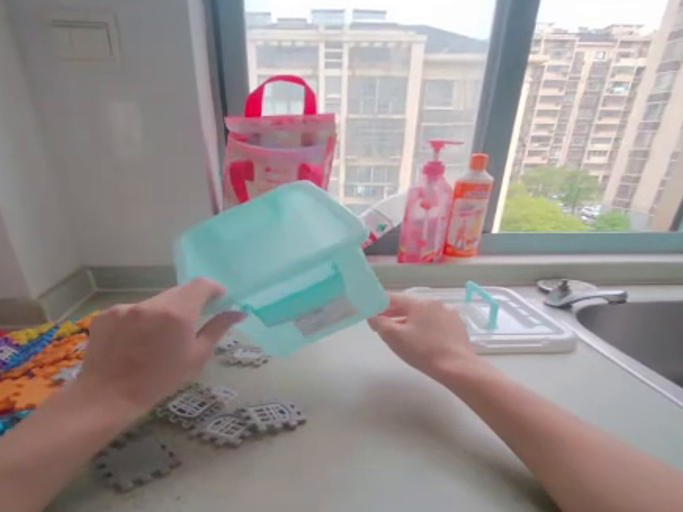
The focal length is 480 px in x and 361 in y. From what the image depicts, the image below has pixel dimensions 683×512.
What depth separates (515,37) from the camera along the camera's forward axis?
0.823m

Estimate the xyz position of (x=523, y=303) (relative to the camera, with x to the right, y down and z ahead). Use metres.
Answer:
(0.263, 0.096, 0.710)

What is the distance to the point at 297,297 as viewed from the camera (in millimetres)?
404

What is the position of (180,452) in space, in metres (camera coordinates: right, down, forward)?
(-0.128, 0.206, 0.352)

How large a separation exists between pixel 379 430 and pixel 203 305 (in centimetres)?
20.5

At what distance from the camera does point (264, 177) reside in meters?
0.672

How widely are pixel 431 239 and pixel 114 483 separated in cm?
65.3

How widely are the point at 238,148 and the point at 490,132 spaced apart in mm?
433

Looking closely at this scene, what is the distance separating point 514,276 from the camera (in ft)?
2.726

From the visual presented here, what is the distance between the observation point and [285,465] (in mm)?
341

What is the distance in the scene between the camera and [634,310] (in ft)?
2.562

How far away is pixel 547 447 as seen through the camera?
291mm

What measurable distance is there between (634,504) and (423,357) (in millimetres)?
196

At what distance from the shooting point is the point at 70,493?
30.6 cm

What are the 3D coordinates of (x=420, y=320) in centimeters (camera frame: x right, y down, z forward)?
(7.3, 8.1, 44.3)

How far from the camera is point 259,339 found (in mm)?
573
